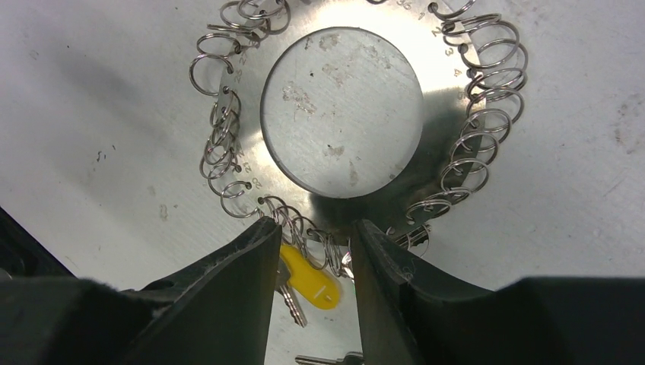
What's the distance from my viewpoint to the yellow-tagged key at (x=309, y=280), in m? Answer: 0.195
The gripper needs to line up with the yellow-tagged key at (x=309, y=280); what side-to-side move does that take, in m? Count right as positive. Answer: -0.003
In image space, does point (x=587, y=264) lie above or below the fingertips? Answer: below
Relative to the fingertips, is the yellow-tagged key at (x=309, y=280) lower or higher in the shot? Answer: lower
